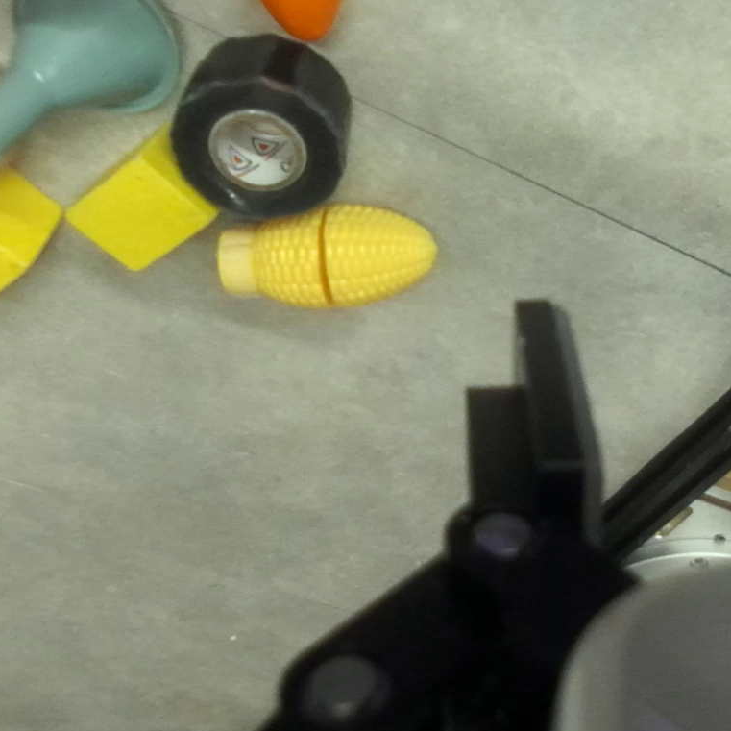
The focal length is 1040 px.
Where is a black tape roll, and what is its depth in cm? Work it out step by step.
Pixel: (265, 104)
Opposite edges: (179, 105), (345, 147)
Span in pixels = sqrt((345 - 179)^2 + (147 - 105)^2) = 171 px
Actual span ≈ 5.3 cm
Depth = focal length * actual span / span in pixels = 1040 * 5.3 / 171 = 32.2 cm
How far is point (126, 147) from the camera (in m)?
0.368
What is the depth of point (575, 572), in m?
0.101
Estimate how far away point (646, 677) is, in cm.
7.4
